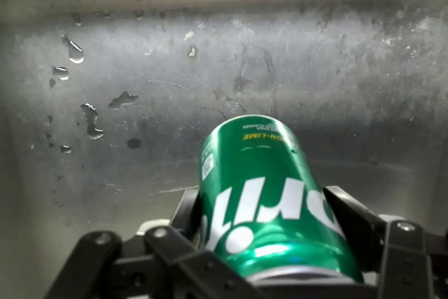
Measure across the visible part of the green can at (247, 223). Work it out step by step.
Actual size ≈ 5.6 cm
Endpoints: (203, 246), (320, 188)
Size in the image = √((320 − 203)² + (246 − 188)²) = 131 px
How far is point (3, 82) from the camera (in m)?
0.292
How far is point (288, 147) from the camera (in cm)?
16.1
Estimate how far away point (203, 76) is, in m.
0.288
